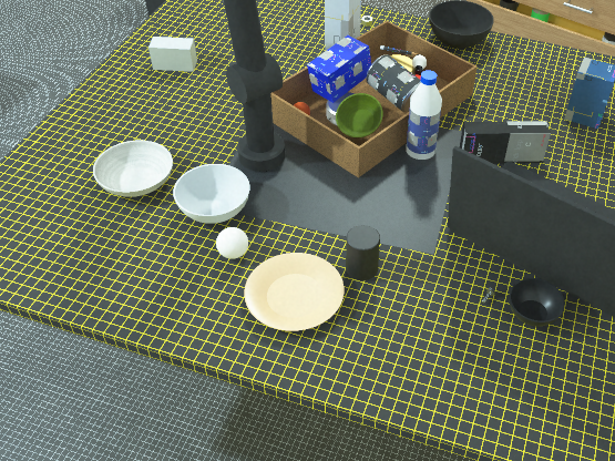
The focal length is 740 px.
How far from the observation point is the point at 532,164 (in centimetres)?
147.1

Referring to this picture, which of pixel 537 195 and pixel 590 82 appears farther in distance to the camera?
pixel 590 82

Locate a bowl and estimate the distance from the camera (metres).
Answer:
(133, 167), 1.483 metres

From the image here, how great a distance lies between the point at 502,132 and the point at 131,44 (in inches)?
35.65

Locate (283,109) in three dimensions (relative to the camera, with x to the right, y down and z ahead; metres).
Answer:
(-0.049, -0.247, 1.518)

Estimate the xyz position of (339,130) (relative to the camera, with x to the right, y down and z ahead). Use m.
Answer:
(0.067, -0.210, 1.551)

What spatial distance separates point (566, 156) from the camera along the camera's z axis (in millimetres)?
1485

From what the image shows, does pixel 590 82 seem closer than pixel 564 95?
Yes

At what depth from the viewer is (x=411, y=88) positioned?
149.1 centimetres

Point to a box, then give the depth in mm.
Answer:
(591, 92), 1492 mm

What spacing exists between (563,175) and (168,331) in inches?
32.13

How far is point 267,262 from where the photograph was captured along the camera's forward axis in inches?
50.79

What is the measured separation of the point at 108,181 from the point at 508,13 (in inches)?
73.53

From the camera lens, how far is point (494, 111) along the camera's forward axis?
159.0cm

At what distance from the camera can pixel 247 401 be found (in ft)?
5.966

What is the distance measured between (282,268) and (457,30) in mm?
864

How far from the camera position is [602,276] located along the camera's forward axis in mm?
1154

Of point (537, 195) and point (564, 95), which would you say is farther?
point (564, 95)

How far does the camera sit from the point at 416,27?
71.78 inches
